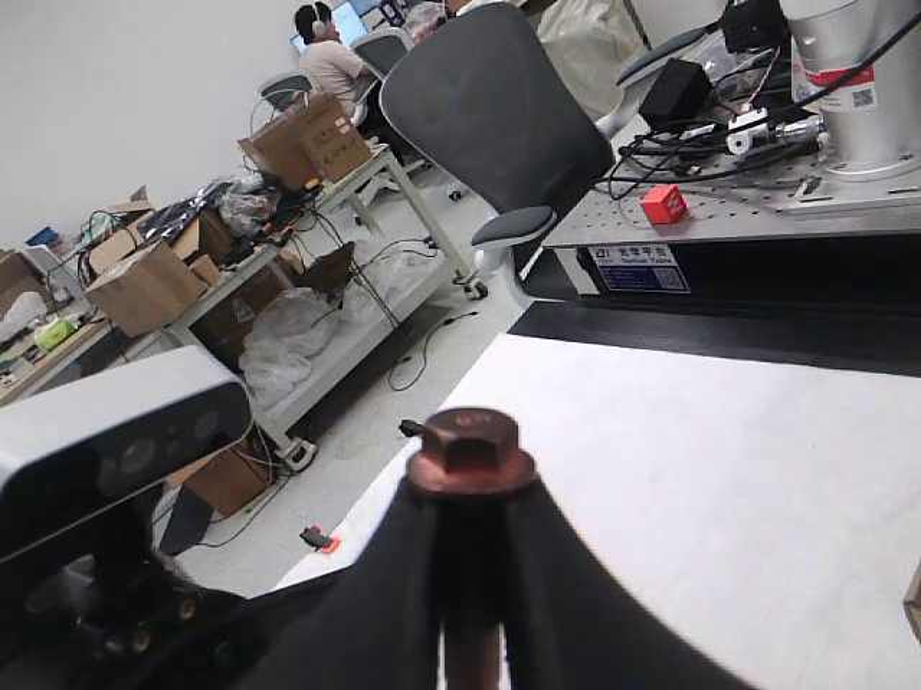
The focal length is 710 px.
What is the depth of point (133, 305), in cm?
225.9
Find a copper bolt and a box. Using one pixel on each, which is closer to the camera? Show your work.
Copper bolt: at (471, 456), depth ≈ 10.1 cm
Box: at (148, 288), depth ≈ 222.4 cm
Compare the depths: 10.1 < 222.4
Closer to the camera: copper bolt
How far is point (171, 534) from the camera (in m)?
2.77
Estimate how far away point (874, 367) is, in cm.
55.2
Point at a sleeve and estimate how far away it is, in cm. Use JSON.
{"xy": [343, 58], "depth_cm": 477.7}
